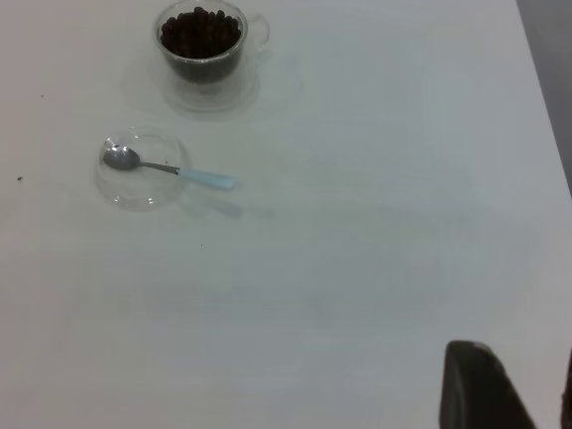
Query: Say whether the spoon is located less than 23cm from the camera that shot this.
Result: No
